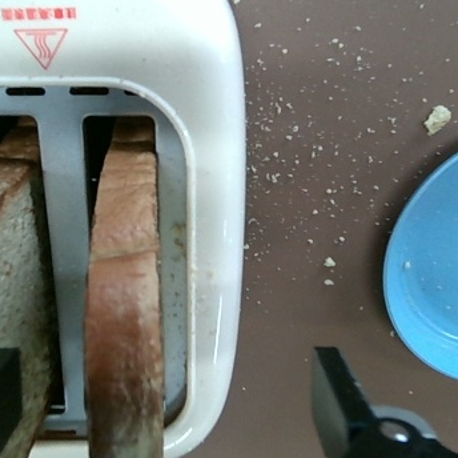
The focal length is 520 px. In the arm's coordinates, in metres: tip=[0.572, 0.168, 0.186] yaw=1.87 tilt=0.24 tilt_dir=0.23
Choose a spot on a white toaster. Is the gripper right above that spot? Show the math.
White toaster: pixel (63, 40)
Going straight down, the gripper lands at: (167, 360)
Error right in the image: about -0.033 m
Error up in the image: about 0.098 m
Image right, in the arm's axes = (cos(yaw), sin(yaw)) = (cos(1.87), sin(1.87)) = (-0.295, 0.956)
Image up, in the arm's axes = (-sin(yaw), cos(yaw)) = (-0.956, -0.295)
Move = error right * image right + error up * image up = -0.033 * (-0.295, 0.956) + 0.098 * (-0.956, -0.295) = (-0.084, -0.060) m
Goal = tip + move = (0.572, 0.168) + (-0.084, -0.060) = (0.488, 0.108) m
Distance to move = sqrt((-0.084)^2 + (-0.060)^2) = 0.103 m
Lined up (within 0.02 m)? 0.103 >= 0.02, so no
